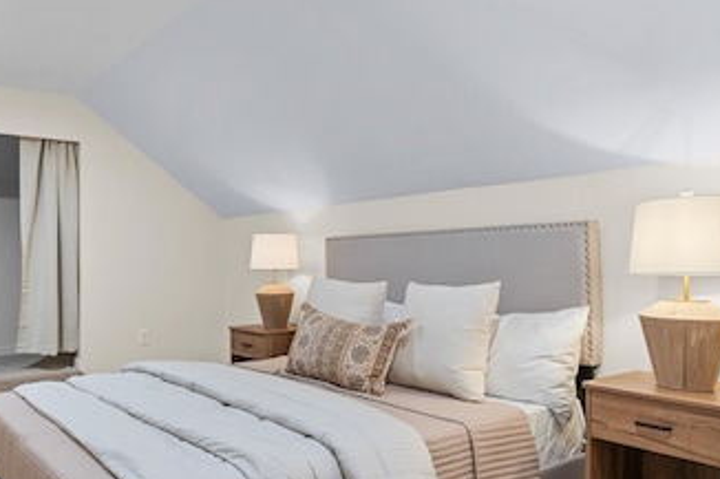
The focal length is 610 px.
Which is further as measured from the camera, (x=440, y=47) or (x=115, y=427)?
(x=440, y=47)

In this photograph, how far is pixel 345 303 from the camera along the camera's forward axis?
3.54 m

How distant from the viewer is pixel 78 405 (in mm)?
2279

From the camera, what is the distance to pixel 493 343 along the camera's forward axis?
2.99 metres

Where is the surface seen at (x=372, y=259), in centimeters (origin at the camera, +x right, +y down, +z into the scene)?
(5, 13, 397)

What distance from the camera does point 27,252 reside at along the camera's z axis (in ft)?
13.8

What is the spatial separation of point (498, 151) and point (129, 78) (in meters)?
2.39

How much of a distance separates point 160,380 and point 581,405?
1957 mm

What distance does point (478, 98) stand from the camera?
2.97 metres

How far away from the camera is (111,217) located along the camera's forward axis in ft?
15.1

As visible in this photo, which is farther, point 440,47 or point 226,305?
point 226,305

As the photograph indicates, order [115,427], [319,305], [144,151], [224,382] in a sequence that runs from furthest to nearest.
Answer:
[144,151]
[319,305]
[224,382]
[115,427]

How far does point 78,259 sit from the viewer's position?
4.42m

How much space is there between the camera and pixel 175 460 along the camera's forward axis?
170 cm

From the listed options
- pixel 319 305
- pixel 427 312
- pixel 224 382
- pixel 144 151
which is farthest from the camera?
pixel 144 151

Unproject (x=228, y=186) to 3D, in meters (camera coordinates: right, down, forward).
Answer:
(-1.05, -0.41, 4.72)

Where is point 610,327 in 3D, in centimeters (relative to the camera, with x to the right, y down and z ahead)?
(109, 41, 300)

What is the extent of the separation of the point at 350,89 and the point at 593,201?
128 centimetres

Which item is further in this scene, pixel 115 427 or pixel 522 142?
pixel 522 142

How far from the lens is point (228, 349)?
519cm

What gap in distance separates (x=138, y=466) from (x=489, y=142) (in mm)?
2282

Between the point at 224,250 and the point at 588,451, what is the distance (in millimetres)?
3601

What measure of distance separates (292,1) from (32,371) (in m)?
3.24
